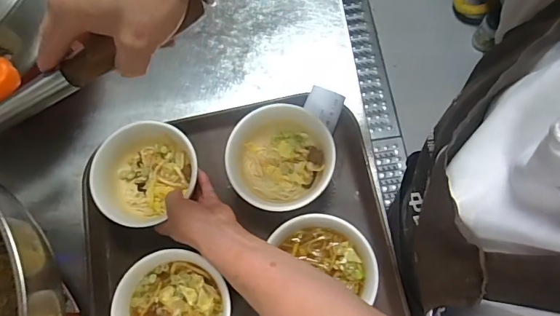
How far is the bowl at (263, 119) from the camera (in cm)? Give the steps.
Edge pixels: (224, 157), (335, 157)
Actual span ≈ 14.1 cm
Apparent span = 335 - 224 = 111 px
Focal length ≈ 420 px
Depth = focal length · actual span / apparent span = 420 · 14.1 / 111 = 53.4 cm
